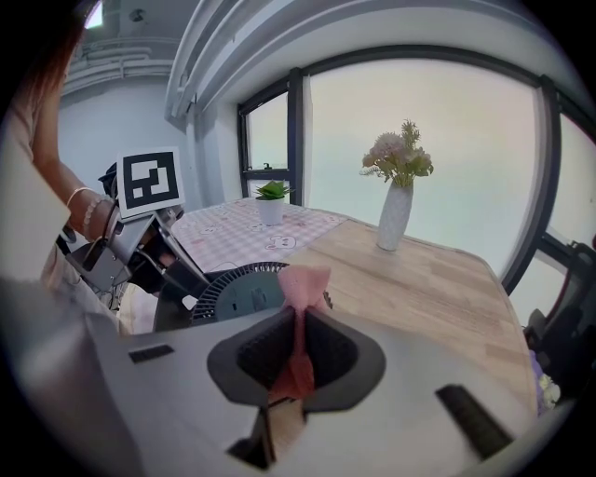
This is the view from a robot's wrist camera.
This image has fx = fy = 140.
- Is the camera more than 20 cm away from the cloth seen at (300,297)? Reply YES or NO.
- NO
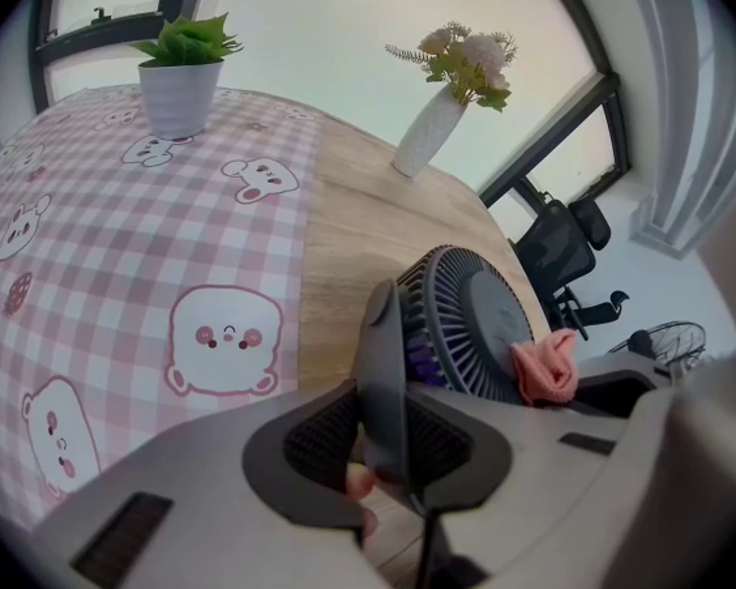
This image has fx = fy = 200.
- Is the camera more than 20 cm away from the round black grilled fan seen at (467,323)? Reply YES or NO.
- NO
